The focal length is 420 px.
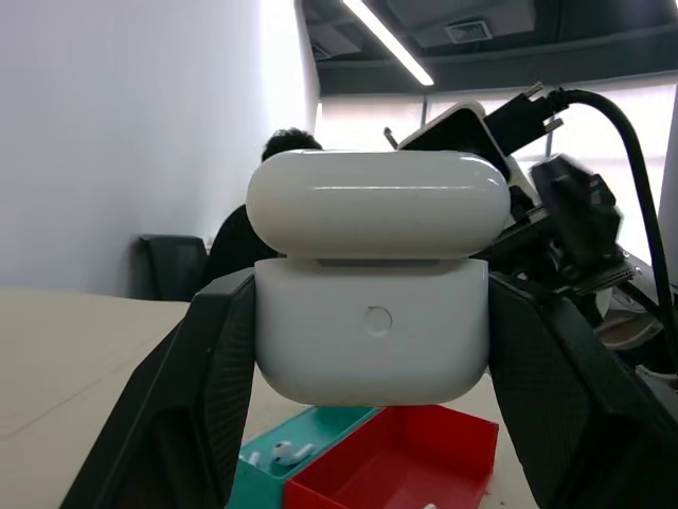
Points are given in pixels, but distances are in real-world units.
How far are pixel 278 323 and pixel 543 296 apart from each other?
5.3 cm

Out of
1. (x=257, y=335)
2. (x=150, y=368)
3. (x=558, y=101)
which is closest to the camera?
(x=150, y=368)

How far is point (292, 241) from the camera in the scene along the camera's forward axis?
8.3 cm

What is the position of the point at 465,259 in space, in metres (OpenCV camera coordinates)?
(0.027, 0.001, 0.089)

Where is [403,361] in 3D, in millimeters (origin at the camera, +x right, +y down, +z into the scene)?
(13, 21, 85)

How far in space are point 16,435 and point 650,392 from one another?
0.38 meters

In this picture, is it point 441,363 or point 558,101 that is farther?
point 558,101

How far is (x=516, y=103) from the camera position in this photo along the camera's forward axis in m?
0.18

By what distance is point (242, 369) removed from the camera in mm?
82

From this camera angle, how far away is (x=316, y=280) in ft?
0.28

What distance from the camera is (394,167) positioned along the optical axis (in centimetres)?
8.1

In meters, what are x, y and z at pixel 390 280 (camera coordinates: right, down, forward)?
(0.011, 0.005, 0.087)

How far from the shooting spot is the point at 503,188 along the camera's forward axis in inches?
3.21

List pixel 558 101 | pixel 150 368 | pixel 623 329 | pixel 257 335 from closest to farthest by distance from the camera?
pixel 150 368 → pixel 257 335 → pixel 558 101 → pixel 623 329

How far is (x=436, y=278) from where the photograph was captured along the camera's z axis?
86 millimetres

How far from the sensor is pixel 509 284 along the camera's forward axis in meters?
0.09

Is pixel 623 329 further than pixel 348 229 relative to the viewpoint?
Yes

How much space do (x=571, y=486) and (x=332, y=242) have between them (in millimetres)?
57

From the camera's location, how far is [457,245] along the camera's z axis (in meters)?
0.08

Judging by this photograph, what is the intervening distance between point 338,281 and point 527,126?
5.39 inches

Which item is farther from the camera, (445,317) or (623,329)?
(623,329)

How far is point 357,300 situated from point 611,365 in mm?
45

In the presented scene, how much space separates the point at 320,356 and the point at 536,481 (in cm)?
4.5
